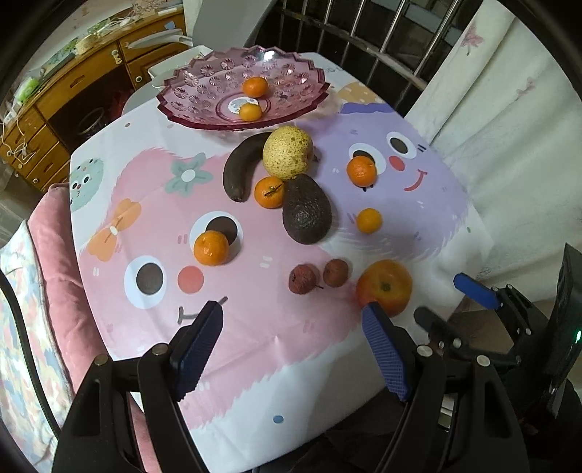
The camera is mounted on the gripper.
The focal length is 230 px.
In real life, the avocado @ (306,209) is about 81 mm long.
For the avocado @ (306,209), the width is 55 mm.
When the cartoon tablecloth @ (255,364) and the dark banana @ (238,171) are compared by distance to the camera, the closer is the cartoon tablecloth.
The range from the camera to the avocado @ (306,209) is 234 mm.
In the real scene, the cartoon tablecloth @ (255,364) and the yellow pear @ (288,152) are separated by 245 mm, point to point.
